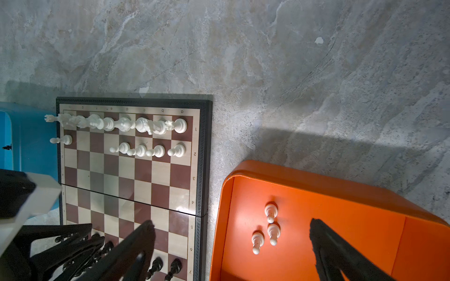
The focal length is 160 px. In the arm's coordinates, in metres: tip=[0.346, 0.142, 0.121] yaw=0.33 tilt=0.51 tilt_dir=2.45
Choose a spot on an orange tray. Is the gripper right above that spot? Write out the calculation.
Orange tray: at (400, 236)
Where the gripper would land: (253, 177)
Offset right in the picture ~ 0.151 m
Offset up in the picture ~ -0.047 m
Picture right, in the arm's axes = (cos(yaw), sin(yaw)) = (cos(0.33), sin(0.33)) = (0.946, 0.324)
Picture up, in the arm's axes = (-sin(yaw), cos(yaw)) = (-0.324, 0.946)
Move = offset right * picture right + offset up * picture up = 0.151 * (0.946, 0.324) + (-0.047) * (-0.324, 0.946) = (0.158, 0.004) m
Goal = tip + move = (0.346, 0.142) + (0.158, 0.004) = (0.504, 0.146) m
Distance to move = sqrt(0.158**2 + 0.004**2) = 0.158 m
Lined up (within 0.02 m)? 0.158 >= 0.02, so no
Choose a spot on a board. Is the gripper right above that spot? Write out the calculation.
Board: at (121, 189)
Where the gripper would land: (253, 177)
Offset right in the picture ~ -0.206 m
Offset up in the picture ~ -0.031 m
Picture right, in the arm's axes = (cos(yaw), sin(yaw)) = (cos(0.33), sin(0.33)) = (0.946, 0.324)
Picture up, in the arm's axes = (-sin(yaw), cos(yaw)) = (-0.324, 0.946)
Move = offset right * picture right + offset up * picture up = -0.206 * (0.946, 0.324) + (-0.031) * (-0.324, 0.946) = (-0.185, -0.096) m
Goal = tip + move = (0.346, 0.142) + (-0.185, -0.096) = (0.161, 0.046) m
Distance to move = sqrt((-0.185)**2 + (-0.096)**2) = 0.208 m
Lined up (within 0.02 m)? 0.208 >= 0.02, so no
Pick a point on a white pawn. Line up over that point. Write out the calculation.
White pawn: at (177, 151)
Where the gripper would land: (253, 177)
Offset right in the picture ~ -0.096 m
Offset up in the picture ~ 0.030 m
Picture right, in the arm's axes = (cos(yaw), sin(yaw)) = (cos(0.33), sin(0.33)) = (0.946, 0.324)
Picture up, in the arm's axes = (-sin(yaw), cos(yaw)) = (-0.324, 0.946)
Move = offset right * picture right + offset up * picture up = -0.096 * (0.946, 0.324) + 0.030 * (-0.324, 0.946) = (-0.101, -0.003) m
Goal = tip + move = (0.346, 0.142) + (-0.101, -0.003) = (0.245, 0.139) m
Distance to move = sqrt((-0.101)**2 + (-0.003)**2) = 0.101 m
Lined up before the move (within 0.02 m)? 0.101 >= 0.02, so no
